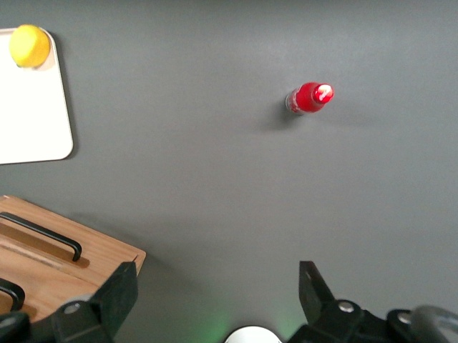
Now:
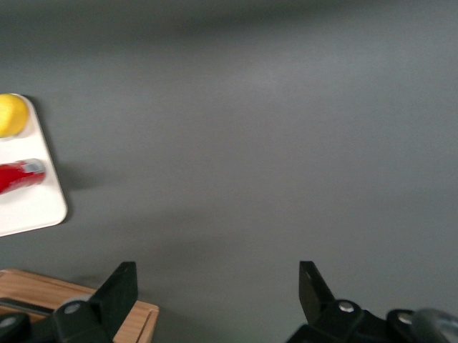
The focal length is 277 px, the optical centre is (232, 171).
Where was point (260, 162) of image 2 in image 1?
[261, 125]
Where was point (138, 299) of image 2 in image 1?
[128, 243]
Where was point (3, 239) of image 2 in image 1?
[10, 166]
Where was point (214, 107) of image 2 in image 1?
[224, 66]
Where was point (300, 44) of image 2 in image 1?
[313, 17]
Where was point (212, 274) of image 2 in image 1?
[201, 228]
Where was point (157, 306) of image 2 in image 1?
[144, 252]
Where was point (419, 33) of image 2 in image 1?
[427, 22]
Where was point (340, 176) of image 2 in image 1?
[335, 149]
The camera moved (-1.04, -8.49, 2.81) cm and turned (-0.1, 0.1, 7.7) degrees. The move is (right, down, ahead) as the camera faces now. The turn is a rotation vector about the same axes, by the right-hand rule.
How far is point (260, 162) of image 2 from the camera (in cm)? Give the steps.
Same point in image 1: (261, 125)
Lens distortion: small
With the camera's turn undone = (261, 125) rotated by (0.1, -0.1, -7.7) degrees = (254, 121)
Shift in y = 121 - 162 = -41 px
Pixels from centre = 121 - 171 = -50 px
Depth = (focal length * move down - pixels from centre * move ahead) / shift = (277 * (-8.49) - (-50) * 2.81) / (-41) = (-2351.73 - (-140.5)) / (-41) = -2211.23 / (-41) = 53.9 cm
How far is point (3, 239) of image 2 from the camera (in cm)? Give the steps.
Same point in image 1: (10, 166)
Lens distortion: small
With the camera's turn undone = (10, 166) rotated by (0.1, -0.1, -7.7) degrees = (11, 195)
Shift in y = 195 - 239 = -44 px
Pixels from centre = 195 - 171 = 24 px
Depth = (focal length * move down - pixels from centre * move ahead) / shift = (277 * (-8.49) - 24 * 2.81) / (-44) = (-2351.73 - 67.44) / (-44) = -2419.17 / (-44) = 55.0 cm
